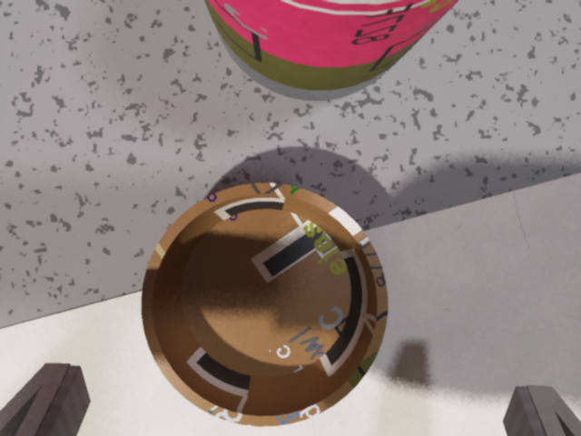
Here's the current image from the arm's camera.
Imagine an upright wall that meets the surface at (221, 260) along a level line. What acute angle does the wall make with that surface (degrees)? Approximately 90°.
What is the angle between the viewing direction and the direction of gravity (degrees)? Approximately 4°.
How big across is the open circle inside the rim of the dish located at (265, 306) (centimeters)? Approximately 5 cm.
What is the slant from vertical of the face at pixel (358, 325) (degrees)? Approximately 21°.
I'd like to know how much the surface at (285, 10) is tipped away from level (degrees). Approximately 90°.
